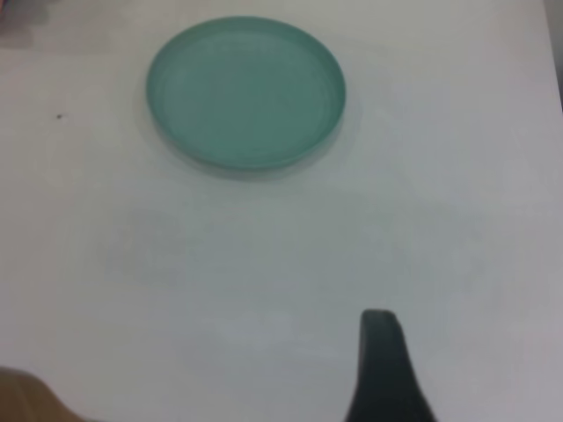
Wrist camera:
How far does the camera sit from the green plate seen at x=246, y=92? Answer in centimeters. Answer in a sentence.
The image puts the green plate seen at x=246, y=92 at a depth of 56.6 cm.

Which one is closer to the lens, the spot at pixel x=254, y=156 or the spot at pixel x=83, y=369, in this image? Answer in a sentence.
Checking the spot at pixel x=254, y=156 against the spot at pixel x=83, y=369, the one with less depth is the spot at pixel x=83, y=369.

How far does the spot at pixel x=199, y=294 lie from the point of view of this shot? Answer in centimeters. Answer in a sentence.
The distance between the lens and the spot at pixel x=199, y=294 is 45.5 cm.

